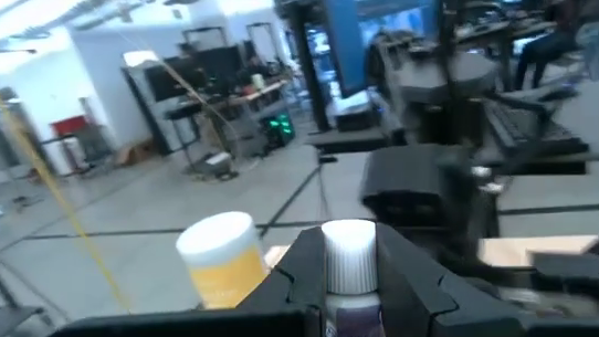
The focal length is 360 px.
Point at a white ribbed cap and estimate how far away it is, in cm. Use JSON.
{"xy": [348, 254], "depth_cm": 9.5}
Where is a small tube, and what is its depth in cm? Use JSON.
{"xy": [350, 327], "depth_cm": 9.2}
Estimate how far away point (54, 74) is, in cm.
540.4
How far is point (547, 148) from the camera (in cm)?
74.5
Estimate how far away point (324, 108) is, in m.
1.136
